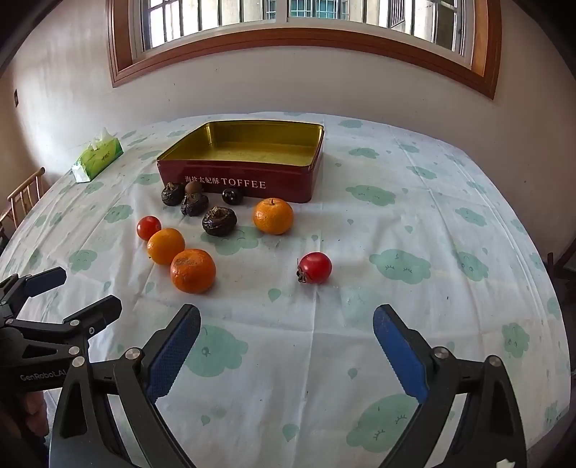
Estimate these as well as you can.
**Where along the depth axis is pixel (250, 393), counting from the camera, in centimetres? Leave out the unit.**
13

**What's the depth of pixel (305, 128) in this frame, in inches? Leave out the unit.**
14

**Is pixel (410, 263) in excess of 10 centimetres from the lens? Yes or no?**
Yes

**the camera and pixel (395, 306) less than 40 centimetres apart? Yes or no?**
Yes

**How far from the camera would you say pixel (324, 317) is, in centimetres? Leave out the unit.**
18

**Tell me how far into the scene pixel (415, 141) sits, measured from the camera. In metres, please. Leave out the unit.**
0.57

